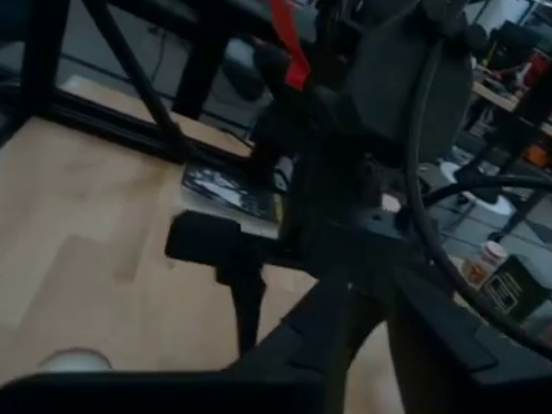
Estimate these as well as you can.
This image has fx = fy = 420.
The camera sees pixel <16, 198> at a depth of 554 mm.
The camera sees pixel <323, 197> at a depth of 262 mm.
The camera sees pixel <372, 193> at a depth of 267 mm.
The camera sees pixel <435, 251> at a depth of 188 mm.
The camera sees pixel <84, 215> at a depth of 576 mm.
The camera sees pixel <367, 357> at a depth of 579 mm.
